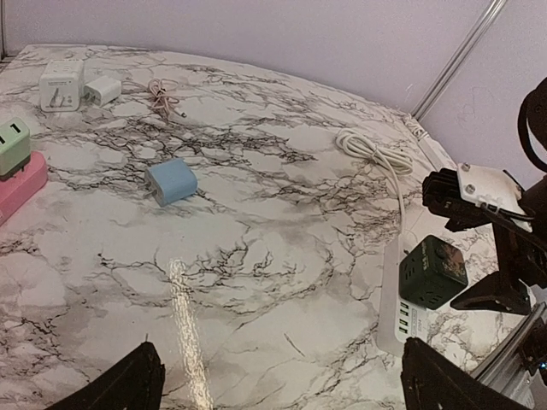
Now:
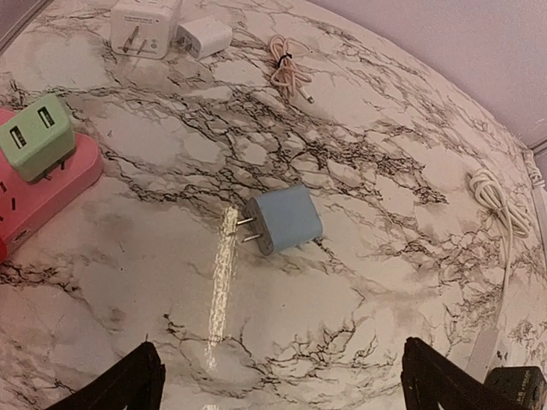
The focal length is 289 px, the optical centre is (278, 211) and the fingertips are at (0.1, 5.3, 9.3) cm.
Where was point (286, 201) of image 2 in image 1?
[167, 166]
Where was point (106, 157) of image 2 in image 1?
[49, 171]
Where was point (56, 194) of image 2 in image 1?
[20, 185]
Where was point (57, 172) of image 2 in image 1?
[20, 173]
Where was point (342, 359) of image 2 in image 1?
[242, 270]
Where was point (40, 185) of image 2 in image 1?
[9, 182]
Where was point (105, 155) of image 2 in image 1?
[48, 170]
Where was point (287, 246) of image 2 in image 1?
[176, 199]
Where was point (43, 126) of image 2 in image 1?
[14, 133]
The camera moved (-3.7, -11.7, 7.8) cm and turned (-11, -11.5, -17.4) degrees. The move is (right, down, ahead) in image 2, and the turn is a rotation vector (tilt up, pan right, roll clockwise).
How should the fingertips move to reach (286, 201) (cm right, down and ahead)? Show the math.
Match in image 1: (167, 166)
Lens distortion: small
With the camera's turn undone = (167, 166) rotated by (11, 11.5, 17.4) degrees = (251, 88)
Disparity in y = 88 − 201 = -113 px
Pixels from centre = 88 − 211 = -123 px
Depth = (focal length × move down − pixels from centre × move ahead) / disparity = (289 × (-11.7) − (-123) × 7.8) / (-113) = (-3381.3 − (-959.4)) / (-113) = -2421.9 / (-113) = 21.4 cm
Right of the camera = (x − centre x) × depth / focal length = (286 − 278) × 21.4 / 289 = 0.6 cm
Down from the camera = (y − centre y) × depth / focal length = (201 − 211) × 21.4 / 289 = -0.7 cm
Offset = (right, down, depth) − fingertips = (0.6, -0.7, 21.4) − (0.1, 5.3, 9.3) = (0.5, -6.0, 12.1) cm
Between the fingers? no
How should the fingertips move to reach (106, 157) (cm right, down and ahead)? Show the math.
Match in image 1: (49, 171)
Lens distortion: too large to triangulate
Estimated depth ≈ 19.1 cm
Right of the camera ≈ -13.1 cm
Down from the camera ≈ -4.1 cm
Offset = (right, down, depth) − fingertips = (-13.1, -4.1, 19.1) − (0.1, 5.3, 9.3) = (-13.2, -9.4, 9.8) cm
Between the fingers? no
